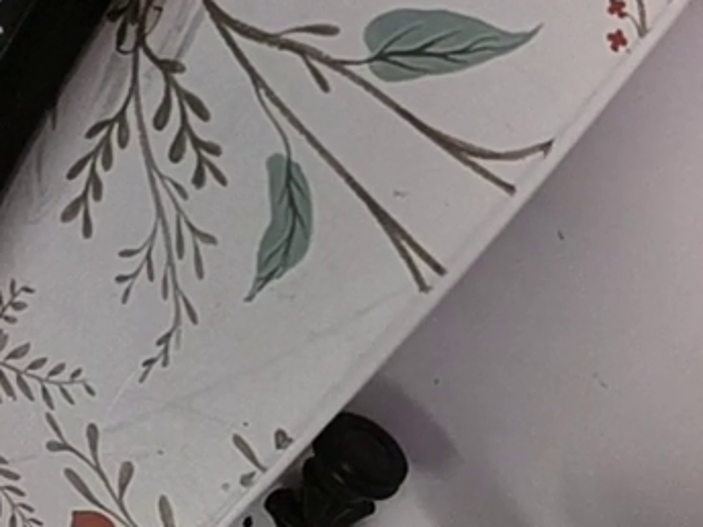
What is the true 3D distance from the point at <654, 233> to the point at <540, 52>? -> Looks like 4.0 cm.
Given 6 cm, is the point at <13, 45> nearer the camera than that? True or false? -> false
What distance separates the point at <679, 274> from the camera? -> Approximately 12.1 cm.
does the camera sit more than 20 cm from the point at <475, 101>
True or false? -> false
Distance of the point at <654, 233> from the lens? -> Somewhere near 12.2 cm.
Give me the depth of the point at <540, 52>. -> Roughly 12.4 cm.
